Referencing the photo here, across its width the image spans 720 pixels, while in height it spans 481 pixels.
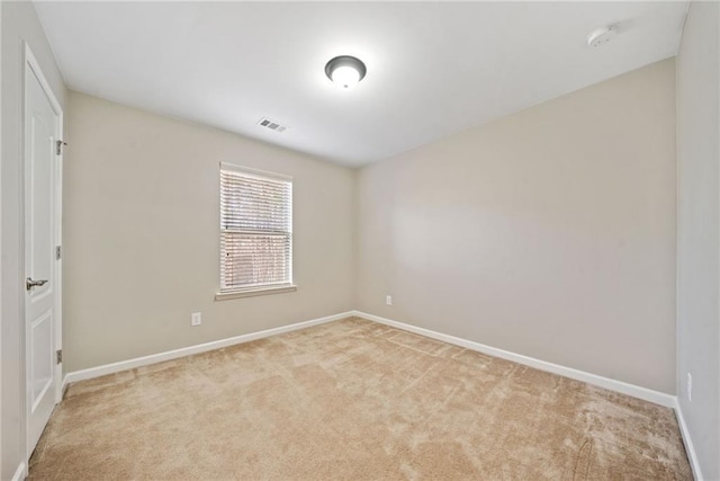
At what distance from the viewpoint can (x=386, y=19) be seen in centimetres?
169

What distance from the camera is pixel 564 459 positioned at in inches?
60.2

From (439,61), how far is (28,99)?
2447 millimetres

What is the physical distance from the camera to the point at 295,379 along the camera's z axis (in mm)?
2416

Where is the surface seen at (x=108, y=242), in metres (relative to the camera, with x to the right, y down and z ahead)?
(-2.19, 0.02, 2.48)

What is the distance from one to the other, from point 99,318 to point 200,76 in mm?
2180

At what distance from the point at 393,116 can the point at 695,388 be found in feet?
9.25

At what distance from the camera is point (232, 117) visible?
284cm

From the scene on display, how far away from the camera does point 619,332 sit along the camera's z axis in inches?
86.8

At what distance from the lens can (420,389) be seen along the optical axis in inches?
88.8

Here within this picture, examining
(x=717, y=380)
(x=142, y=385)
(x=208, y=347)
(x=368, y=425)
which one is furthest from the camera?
(x=208, y=347)

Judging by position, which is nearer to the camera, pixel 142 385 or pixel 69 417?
pixel 69 417

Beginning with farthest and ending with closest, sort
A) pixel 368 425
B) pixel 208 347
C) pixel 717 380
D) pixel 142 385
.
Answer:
pixel 208 347
pixel 142 385
pixel 368 425
pixel 717 380

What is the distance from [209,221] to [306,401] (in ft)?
6.85

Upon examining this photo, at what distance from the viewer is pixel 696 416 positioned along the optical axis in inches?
56.8

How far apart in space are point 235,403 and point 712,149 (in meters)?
3.02

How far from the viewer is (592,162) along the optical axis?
7.66 ft

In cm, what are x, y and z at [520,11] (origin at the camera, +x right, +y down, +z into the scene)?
(92, -131, 163)

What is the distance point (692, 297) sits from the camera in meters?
1.57

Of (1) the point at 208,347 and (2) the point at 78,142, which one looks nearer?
(2) the point at 78,142

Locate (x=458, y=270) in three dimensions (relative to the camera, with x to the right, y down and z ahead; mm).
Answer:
(1113, 344, 3225)

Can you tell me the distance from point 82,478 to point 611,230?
366 cm
